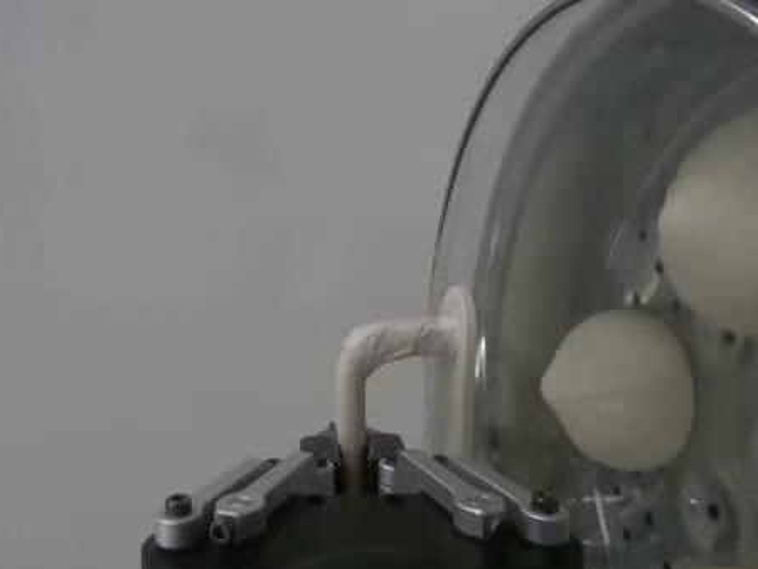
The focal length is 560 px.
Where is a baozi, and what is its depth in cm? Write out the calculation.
Pixel: (624, 388)
Edges: (581, 324), (669, 462)
Size in the image = sqrt((669 - 581)^2 + (462 - 324)^2) = 164 px
Actual size: about 7.4 cm
Distance from the camera = focal length * actual size / size in the image = 560 * 7.4 / 164 = 25.3 cm
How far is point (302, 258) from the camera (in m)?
0.497
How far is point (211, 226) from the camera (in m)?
0.492
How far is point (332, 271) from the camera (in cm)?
49.9
